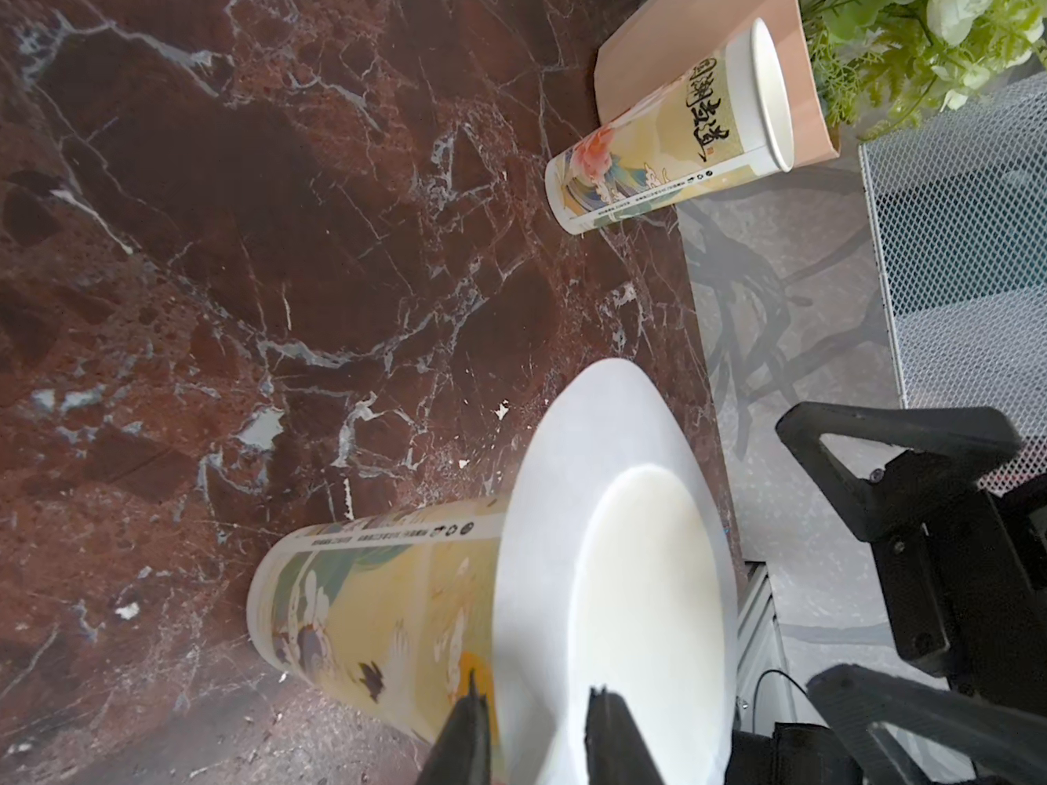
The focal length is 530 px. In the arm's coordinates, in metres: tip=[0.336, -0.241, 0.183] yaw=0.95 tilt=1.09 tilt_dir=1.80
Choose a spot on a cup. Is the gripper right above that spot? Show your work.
Cup: at (377, 608)
Going straight down, the gripper lands at: (540, 721)
Gap right in the picture ≈ 0.015 m (as if seen from straight overhead; perspective puts the point's pixel left of the landing spot)
Gap up in the picture ≈ 0.015 m
Picture right, in the arm's axes = (cos(yaw), sin(yaw)) = (cos(0.95), sin(0.95)) = (0.582, 0.813)
Picture up, in the arm's axes = (-sin(yaw), cos(yaw)) = (-0.813, 0.582)
Move = gap right × picture right + gap up × picture up = 0.015 × (0.582, 0.813) + 0.015 × (-0.813, 0.582) = (-0.003, 0.021) m
Target = tip + move = (0.336, -0.241) + (-0.003, 0.021) = (0.333, -0.220) m
Distance to move = √((-0.003)² + 0.021²) = 0.021 m
Lined up (within 0.02 m)? 0.021 ≥ 0.02, so no
